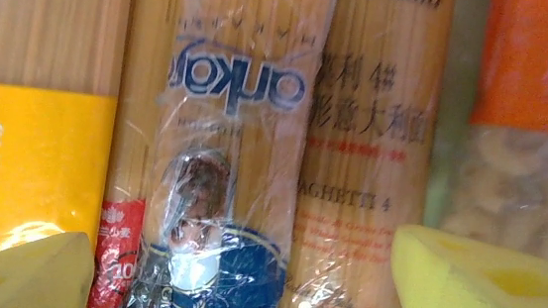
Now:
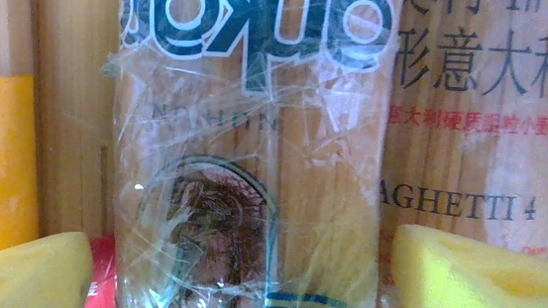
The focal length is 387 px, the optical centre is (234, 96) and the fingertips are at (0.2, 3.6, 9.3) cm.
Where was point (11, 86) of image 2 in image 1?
[107, 102]
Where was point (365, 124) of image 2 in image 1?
[286, 139]
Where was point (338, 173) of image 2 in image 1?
[269, 164]
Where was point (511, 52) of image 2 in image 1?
[375, 112]
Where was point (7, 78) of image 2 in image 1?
[106, 97]
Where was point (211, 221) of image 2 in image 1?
[200, 182]
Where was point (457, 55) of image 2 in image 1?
[345, 111]
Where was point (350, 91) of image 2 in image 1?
[278, 120]
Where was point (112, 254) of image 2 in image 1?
[142, 211]
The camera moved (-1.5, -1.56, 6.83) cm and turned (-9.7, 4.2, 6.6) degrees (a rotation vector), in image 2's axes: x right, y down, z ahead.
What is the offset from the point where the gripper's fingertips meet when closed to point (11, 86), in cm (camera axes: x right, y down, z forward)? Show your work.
Same point in image 1: (107, 102)
Lens distortion: small
With the camera's turn undone = (107, 102) rotated by (9.7, -4.2, -6.6) degrees = (71, 52)
Parallax in x = 71 - 11 = 60 px
Pixels from centre = 71 - 234 = -163 px
Depth = (focal length * move right - pixels from centre * move ahead) / parallax = (387 * (-1.5) - (-163) * 6.83) / 60 = (-580.5 - (-1113.29)) / 60 = 532.79 / 60 = 8.9 cm
Right of the camera = (x - centre x) * depth / focal length = (11 - 234) * 8.9 / 387 = -5.1 cm
Down from the camera = (y - centre y) * depth / focal length = (86 - 96) * 8.9 / 387 = -0.2 cm
From the fingertips = (right, down, depth) - fingertips = (-5.1, -0.2, 8.9) - (0.2, 3.6, 9.3) = (-5.3, -3.8, -0.4) cm
Between the fingers? no
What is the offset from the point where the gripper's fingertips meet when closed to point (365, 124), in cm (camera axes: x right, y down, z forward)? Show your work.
Same point in image 1: (286, 139)
Lens distortion: small
With the camera's turn undone = (286, 139) rotated by (9.7, -4.2, -6.6) degrees = (258, 69)
Parallax in x = 258 - 365 = -107 px
Pixels from centre = 258 - 234 = 24 px
Depth = (focal length * move right - pixels from centre * move ahead) / parallax = (387 * (-1.5) - 24 * 6.83) / (-107) = (-580.5 - 163.92) / (-107) = -744.42 / (-107) = 7.0 cm
Right of the camera = (x - centre x) * depth / focal length = (365 - 234) * 7.0 / 387 = 2.4 cm
Down from the camera = (y - centre y) * depth / focal length = (124 - 96) * 7.0 / 387 = 0.5 cm
From the fingertips = (right, down, depth) - fingertips = (2.4, 0.5, 7.0) - (0.2, 3.6, 9.3) = (2.2, -3.1, -2.3) cm
Between the fingers? no
